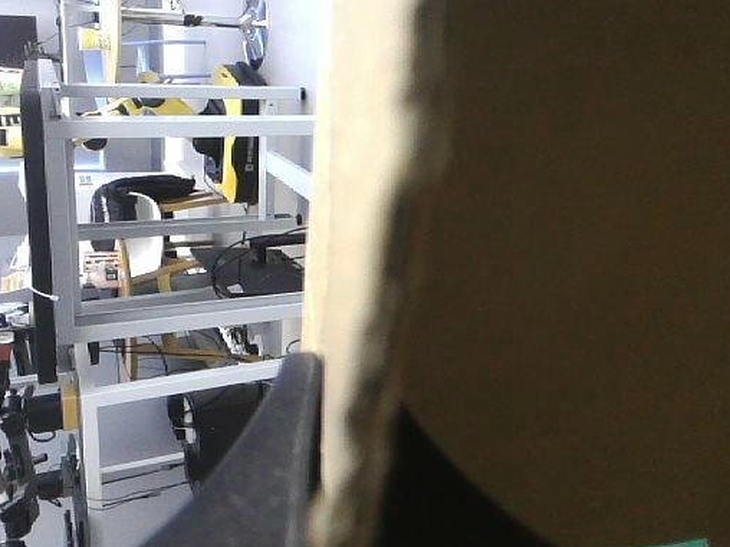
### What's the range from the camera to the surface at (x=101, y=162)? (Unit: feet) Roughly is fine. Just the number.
16

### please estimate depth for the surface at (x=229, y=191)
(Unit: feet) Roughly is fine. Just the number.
11

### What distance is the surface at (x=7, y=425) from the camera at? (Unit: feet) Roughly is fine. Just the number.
6

